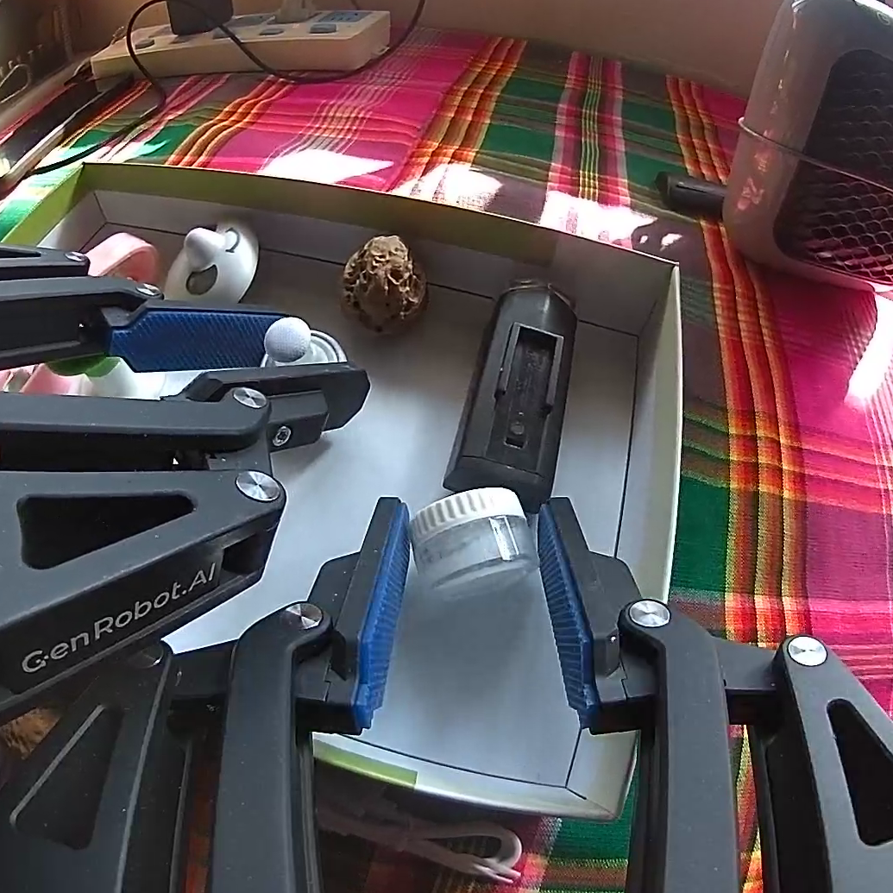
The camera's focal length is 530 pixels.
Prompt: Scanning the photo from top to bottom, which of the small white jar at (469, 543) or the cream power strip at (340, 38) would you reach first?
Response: the cream power strip

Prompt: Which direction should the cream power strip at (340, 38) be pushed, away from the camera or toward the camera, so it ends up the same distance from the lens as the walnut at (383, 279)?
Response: toward the camera

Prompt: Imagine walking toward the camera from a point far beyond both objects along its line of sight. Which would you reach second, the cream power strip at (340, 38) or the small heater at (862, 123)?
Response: the small heater

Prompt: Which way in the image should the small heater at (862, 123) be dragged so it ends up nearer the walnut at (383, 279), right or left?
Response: left

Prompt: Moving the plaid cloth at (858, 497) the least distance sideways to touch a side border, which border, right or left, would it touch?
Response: right

